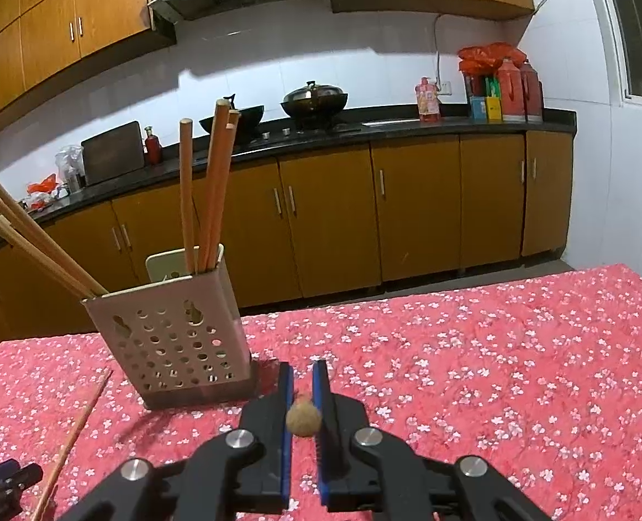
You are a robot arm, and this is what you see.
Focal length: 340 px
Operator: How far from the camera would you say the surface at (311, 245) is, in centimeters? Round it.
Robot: 148
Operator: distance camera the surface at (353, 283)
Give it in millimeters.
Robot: 1582
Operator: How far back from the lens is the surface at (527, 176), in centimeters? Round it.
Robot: 142
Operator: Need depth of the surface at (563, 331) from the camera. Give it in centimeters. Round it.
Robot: 33
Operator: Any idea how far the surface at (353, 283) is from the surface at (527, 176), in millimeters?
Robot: 1039
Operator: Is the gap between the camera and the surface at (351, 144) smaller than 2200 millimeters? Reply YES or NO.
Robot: YES
